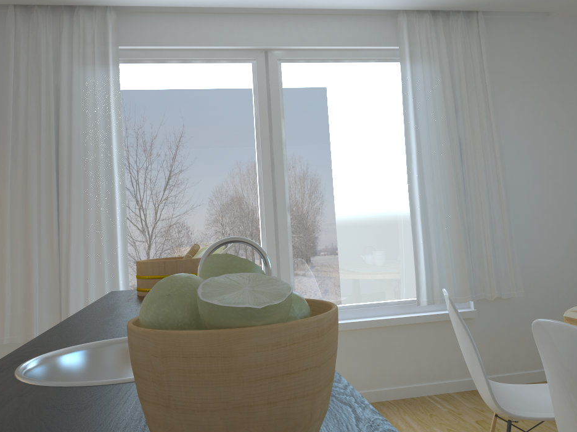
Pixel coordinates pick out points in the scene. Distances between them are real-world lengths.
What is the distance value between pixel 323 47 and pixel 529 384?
8.31 ft

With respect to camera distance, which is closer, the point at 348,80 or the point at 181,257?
the point at 181,257

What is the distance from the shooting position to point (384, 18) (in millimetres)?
3877

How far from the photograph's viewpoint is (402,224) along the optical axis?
12.9 feet

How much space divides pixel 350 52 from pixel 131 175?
1776 millimetres

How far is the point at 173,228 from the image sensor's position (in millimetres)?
3676

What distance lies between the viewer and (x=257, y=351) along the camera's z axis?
454 mm

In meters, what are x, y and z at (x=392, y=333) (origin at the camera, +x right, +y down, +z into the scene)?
(0.72, 0.80, 3.79)

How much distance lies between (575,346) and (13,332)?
308 centimetres

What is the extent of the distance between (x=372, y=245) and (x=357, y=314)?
1.61 feet

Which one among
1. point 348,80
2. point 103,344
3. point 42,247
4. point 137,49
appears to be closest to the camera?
point 103,344

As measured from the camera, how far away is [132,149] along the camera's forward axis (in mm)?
3649

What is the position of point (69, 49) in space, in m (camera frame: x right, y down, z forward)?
(-1.41, -1.08, 3.47)

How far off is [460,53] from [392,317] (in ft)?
6.42

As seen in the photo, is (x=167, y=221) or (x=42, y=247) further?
(x=167, y=221)

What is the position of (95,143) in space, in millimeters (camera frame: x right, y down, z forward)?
(-1221, -463, 3445)

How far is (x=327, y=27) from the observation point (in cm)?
381

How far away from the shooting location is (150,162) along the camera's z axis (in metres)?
3.67

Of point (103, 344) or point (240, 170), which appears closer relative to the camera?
point (103, 344)

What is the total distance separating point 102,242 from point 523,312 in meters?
2.94

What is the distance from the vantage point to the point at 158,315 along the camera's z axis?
1.67 ft

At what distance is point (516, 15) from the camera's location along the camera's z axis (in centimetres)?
404

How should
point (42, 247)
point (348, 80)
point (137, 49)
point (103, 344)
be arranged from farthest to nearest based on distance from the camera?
1. point (348, 80)
2. point (137, 49)
3. point (42, 247)
4. point (103, 344)
